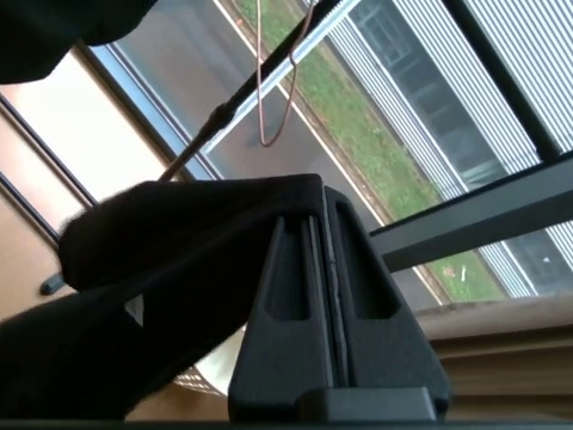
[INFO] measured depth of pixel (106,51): 1421mm
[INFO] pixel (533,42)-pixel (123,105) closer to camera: Pixel (533,42)
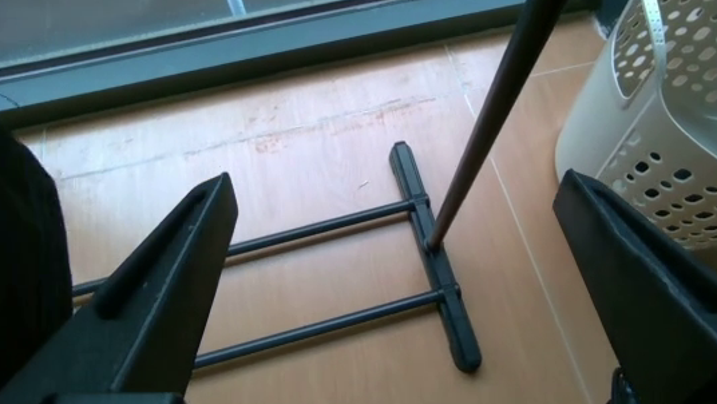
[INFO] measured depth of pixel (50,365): 115mm
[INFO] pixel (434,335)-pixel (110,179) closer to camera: Pixel (434,335)
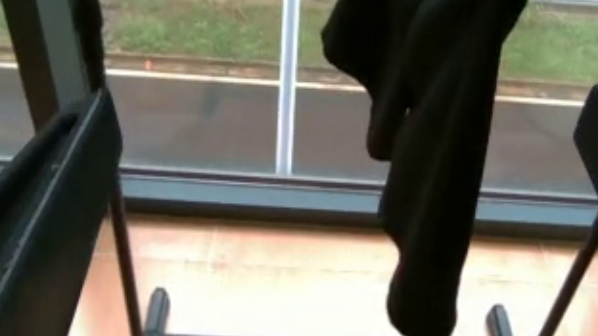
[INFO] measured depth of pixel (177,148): 1464mm
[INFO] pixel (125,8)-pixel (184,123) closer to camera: Pixel (125,8)
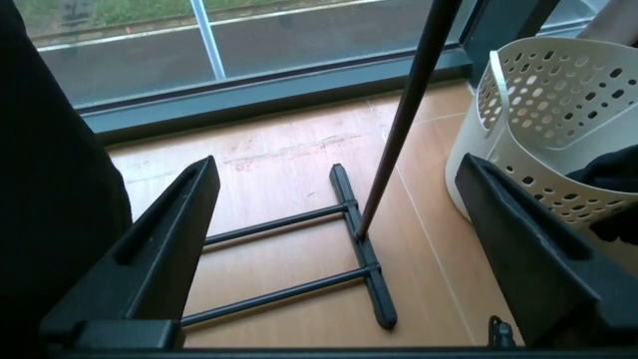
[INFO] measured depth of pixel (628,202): 405mm
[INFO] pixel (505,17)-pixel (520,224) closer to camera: Pixel (520,224)
